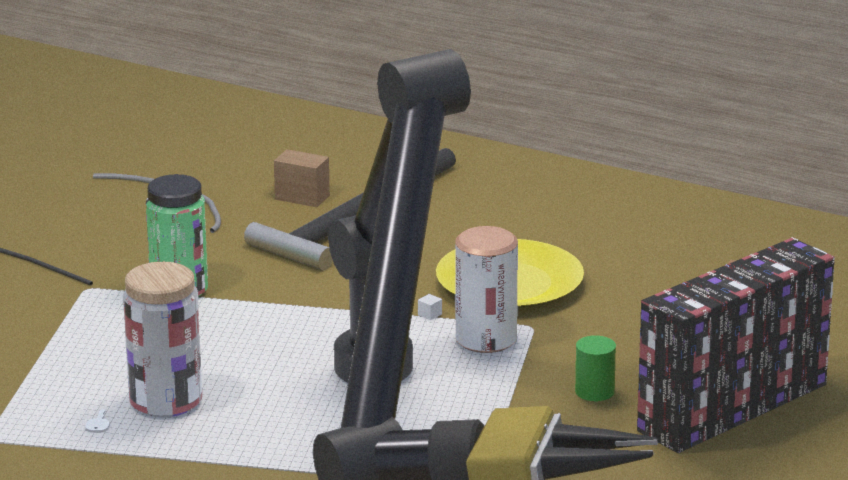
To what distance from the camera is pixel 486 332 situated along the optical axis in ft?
9.766

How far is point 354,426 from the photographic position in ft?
8.298

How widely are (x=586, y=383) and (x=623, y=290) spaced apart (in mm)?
253

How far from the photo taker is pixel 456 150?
3.464m

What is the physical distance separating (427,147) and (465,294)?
343mm

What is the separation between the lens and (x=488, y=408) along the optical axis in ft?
9.468

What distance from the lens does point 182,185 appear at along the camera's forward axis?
3.066 m

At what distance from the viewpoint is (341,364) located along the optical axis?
2.927 metres

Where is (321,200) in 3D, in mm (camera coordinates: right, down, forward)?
(-121, -47, 3329)

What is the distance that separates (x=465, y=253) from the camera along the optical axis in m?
2.945

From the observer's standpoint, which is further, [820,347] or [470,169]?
[470,169]

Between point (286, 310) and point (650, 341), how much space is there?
1.567 ft

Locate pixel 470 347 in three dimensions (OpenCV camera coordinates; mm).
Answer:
(49, 114, 2990)

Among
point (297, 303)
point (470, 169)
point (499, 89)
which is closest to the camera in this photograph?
point (297, 303)

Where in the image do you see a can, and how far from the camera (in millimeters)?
[486, 289], 2954 millimeters

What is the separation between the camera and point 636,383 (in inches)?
115.55

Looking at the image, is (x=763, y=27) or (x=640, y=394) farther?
(x=763, y=27)

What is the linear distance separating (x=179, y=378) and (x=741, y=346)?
567 mm

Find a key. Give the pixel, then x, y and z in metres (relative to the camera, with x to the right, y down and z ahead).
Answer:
(97, 424), at (-0.331, 0.187, 2.854)
